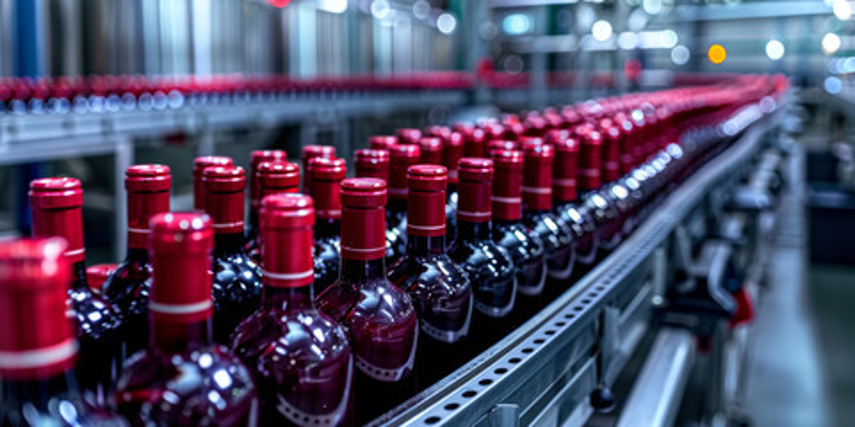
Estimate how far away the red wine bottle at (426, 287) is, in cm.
84.9
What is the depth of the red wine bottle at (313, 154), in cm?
100.6
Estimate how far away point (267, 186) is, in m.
0.741
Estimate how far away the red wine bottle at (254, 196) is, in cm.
93.2
